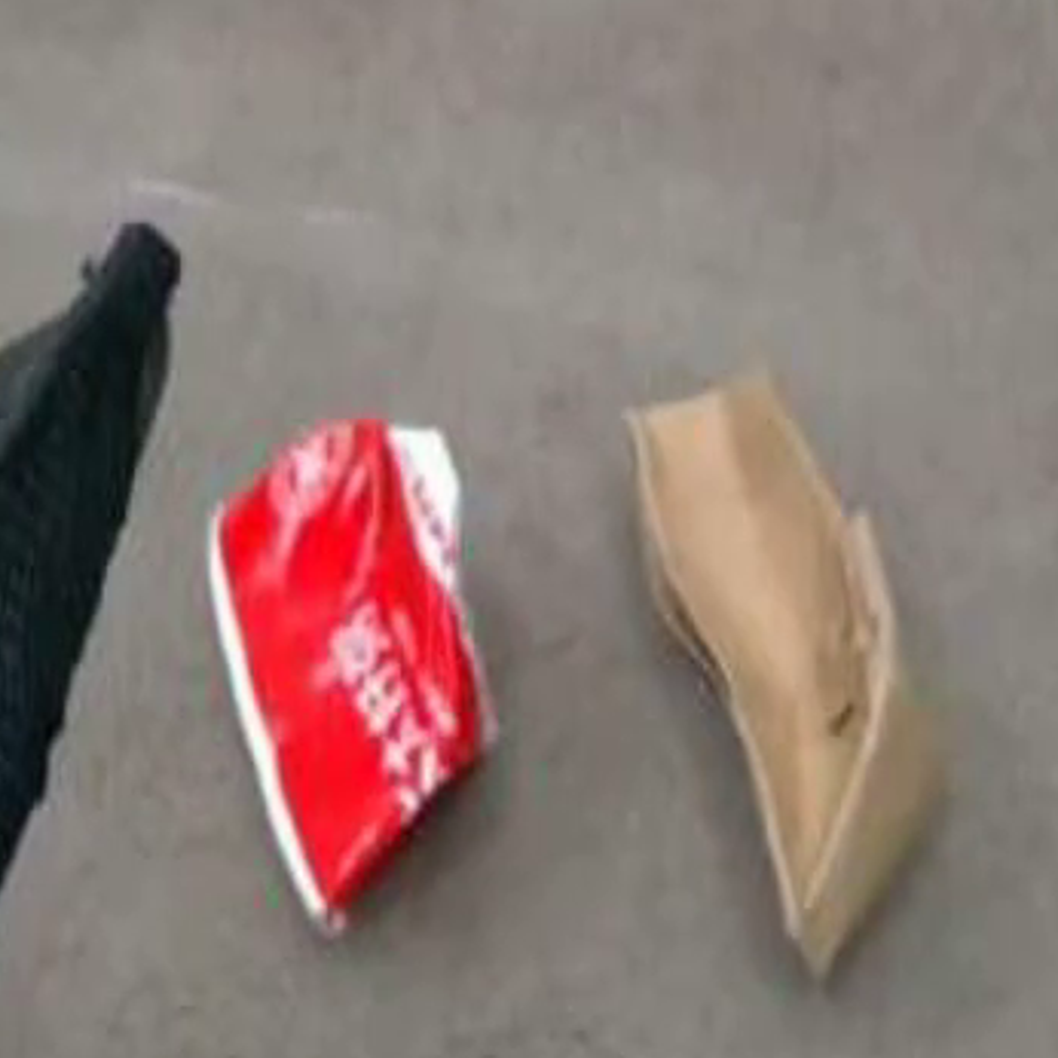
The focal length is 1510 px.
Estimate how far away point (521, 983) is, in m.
0.492
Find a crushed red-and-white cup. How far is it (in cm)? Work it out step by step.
Pixel: (331, 564)
Edges: (319, 427), (382, 863)
Size in the image = √((382 − 319)² + (863 − 427)²) = 441 px
True size ≈ 15.0 cm
Distance from the camera = focal length × true size / size in the image = 1510 × 15.0 / 441 = 51.4 cm
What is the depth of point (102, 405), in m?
0.108
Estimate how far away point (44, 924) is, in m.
0.494
